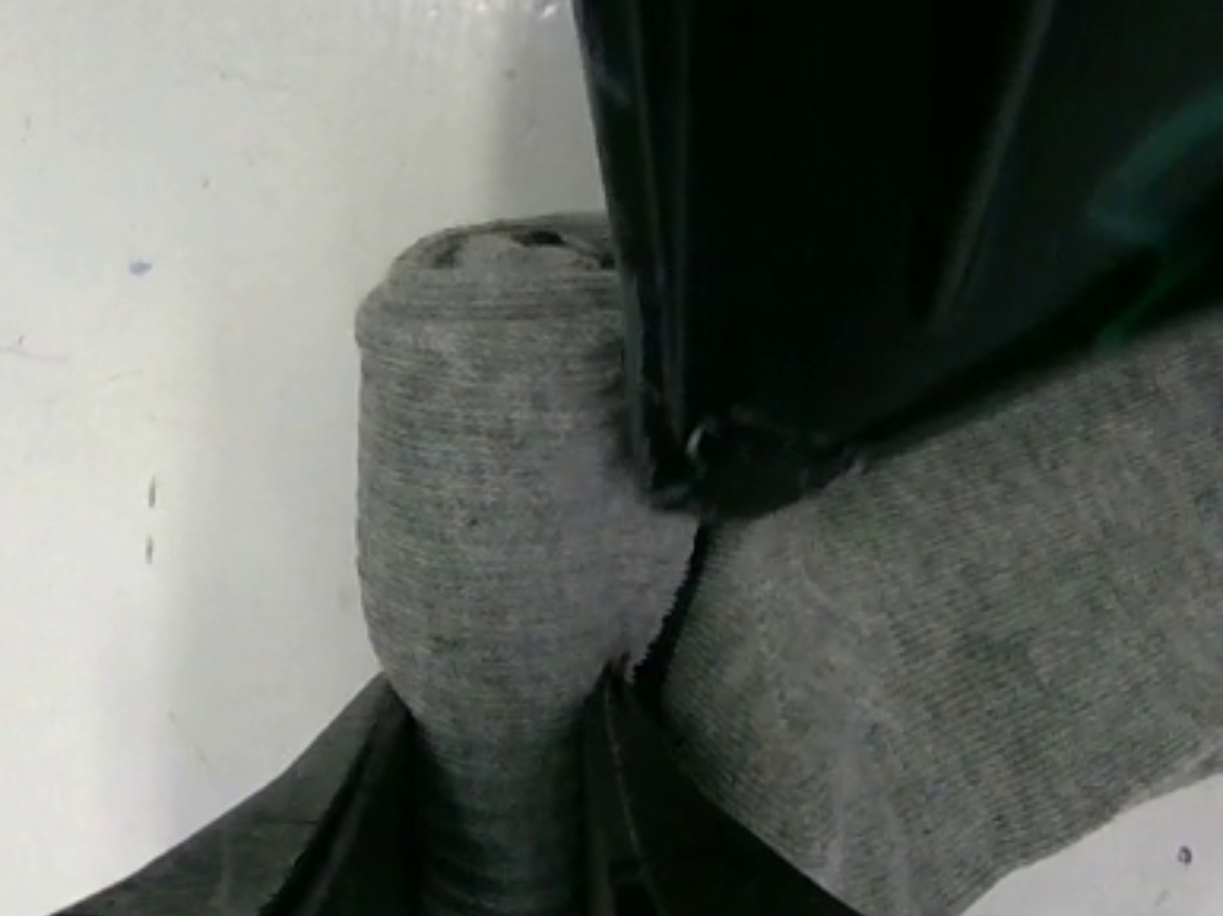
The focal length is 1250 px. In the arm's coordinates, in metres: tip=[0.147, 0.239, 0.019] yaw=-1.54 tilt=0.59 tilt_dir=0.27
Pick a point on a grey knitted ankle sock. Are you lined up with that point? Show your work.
Grey knitted ankle sock: at (514, 559)
Where the gripper would land: (500, 699)
Gap right in the picture ≈ 0.007 m
Gap up in the picture ≈ 0.025 m
Picture right, in the arm's axes = (cos(yaw), sin(yaw)) = (cos(-1.54), sin(-1.54)) = (0.031, -1.000)
Picture up, in the arm's axes = (-sin(yaw), cos(yaw)) = (1.000, 0.031)
Move = gap right · picture right + gap up · picture up = 0.007 · (0.031, -1.000) + 0.025 · (1.000, 0.031) = (0.025, -0.006) m
Goal = tip + move = (0.147, 0.239) + (0.025, -0.006) = (0.172, 0.233) m
Length of the move = √(0.025² + (-0.006)²) = 0.026 m
Lined up (within 0.02 m)? 0.026 ≥ 0.02, so no
